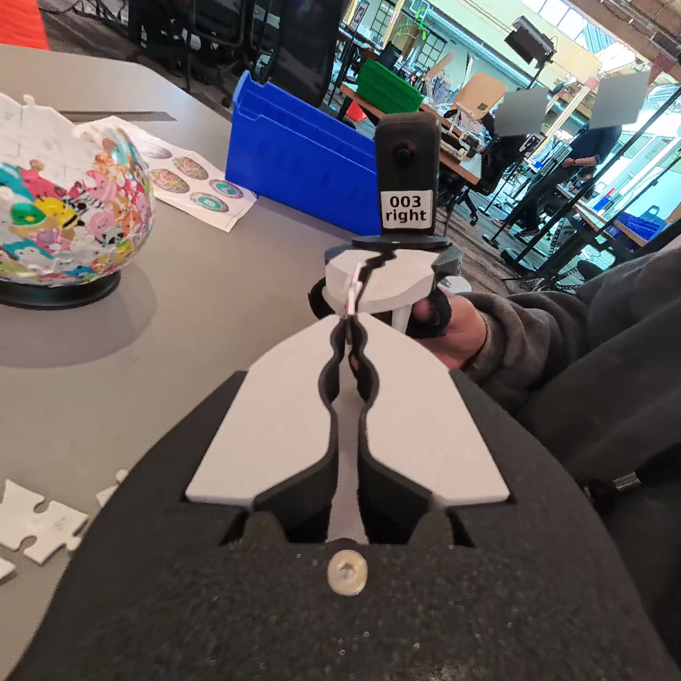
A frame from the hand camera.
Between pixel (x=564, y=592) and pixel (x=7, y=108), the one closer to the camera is pixel (x=564, y=592).
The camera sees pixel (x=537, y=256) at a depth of 4103 millimetres.
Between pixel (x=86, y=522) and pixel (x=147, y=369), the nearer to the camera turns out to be pixel (x=86, y=522).
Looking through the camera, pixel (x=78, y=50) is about 2173 millimetres away.
